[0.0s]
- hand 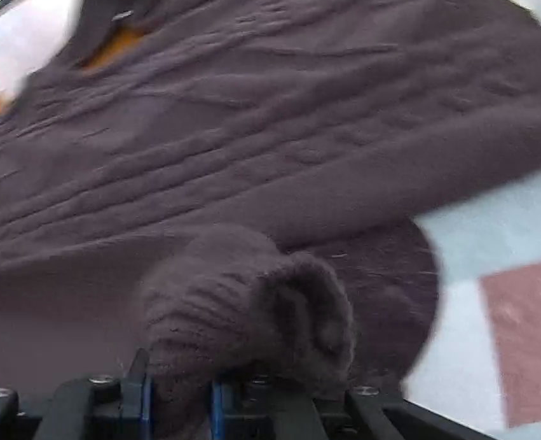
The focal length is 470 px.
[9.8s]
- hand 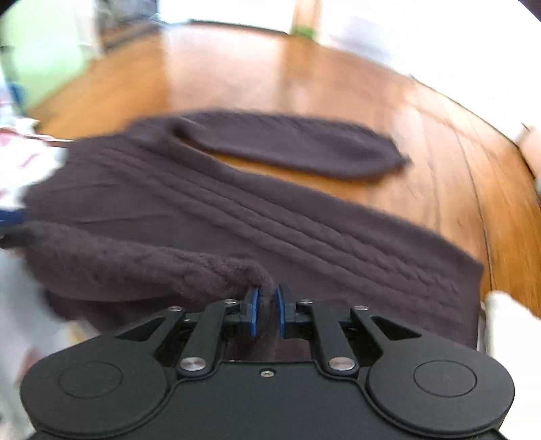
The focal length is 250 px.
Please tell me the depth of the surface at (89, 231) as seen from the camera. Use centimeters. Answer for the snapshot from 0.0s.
It's roughly 30.0 centimeters from the lens.
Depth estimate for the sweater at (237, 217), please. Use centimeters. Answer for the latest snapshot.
29.1 centimeters, roughly.
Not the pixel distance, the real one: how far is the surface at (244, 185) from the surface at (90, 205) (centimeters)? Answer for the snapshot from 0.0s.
Best guess: 11.8 centimeters.
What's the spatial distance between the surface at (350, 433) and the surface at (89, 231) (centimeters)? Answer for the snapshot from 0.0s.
About 26.0 centimeters apart.
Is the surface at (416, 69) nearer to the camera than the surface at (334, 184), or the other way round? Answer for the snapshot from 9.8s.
That's the surface at (334, 184).
